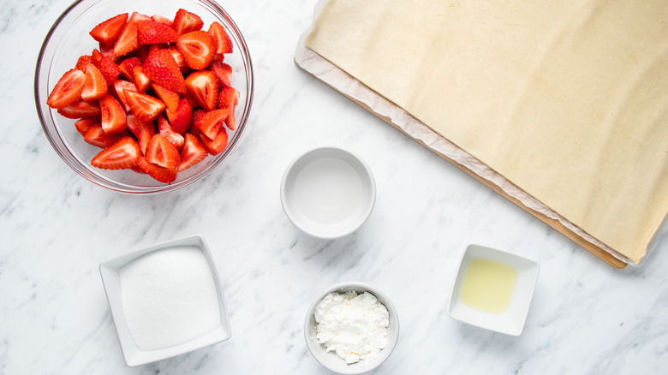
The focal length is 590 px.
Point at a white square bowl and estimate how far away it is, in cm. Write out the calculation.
Position in the image: (120, 319)
Endpoints: (99, 268), (219, 342)
Apparent size = √((219 - 99)² + (342 - 268)²) = 141 px
Real size ≈ 10.8 cm
Distance from the camera = focal length × real size / apparent size = 590 × 10.8 / 141 = 45.2 cm
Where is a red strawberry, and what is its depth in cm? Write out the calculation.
Position in the image: (118, 155)
Endpoints: (91, 164), (139, 148)
Apparent size = √((139 - 91)² + (164 - 148)²) = 51 px
Real size ≈ 3.7 cm
Distance from the camera = focal length × real size / apparent size = 590 × 3.7 / 51 = 42.8 cm
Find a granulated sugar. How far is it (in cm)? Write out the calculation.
Position in the image: (169, 297)
Endpoints: (139, 348), (199, 248)
Apparent size = √((199 - 139)² + (348 - 248)²) = 117 px
Real size ≈ 9.0 cm
Distance from the camera = focal length × real size / apparent size = 590 × 9.0 / 117 = 45.4 cm
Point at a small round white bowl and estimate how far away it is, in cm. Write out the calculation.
Position in the image: (328, 192)
Endpoints: (281, 193), (375, 191)
Apparent size = √((375 - 281)² + (193 - 191)²) = 94 px
Real size ≈ 7.6 cm
Distance from the camera = focal length × real size / apparent size = 590 × 7.6 / 94 = 47.7 cm
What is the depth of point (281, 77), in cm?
48.6
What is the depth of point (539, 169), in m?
0.478
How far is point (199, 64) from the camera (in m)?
0.433
